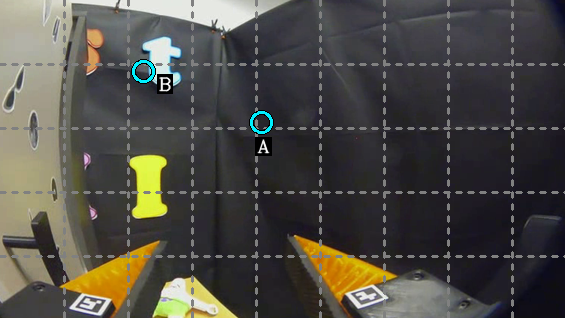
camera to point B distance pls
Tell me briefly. That's 99.1 centimetres.
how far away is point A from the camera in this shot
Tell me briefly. About 113.9 centimetres from the camera.
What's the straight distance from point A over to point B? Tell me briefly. I get 65.8 centimetres.
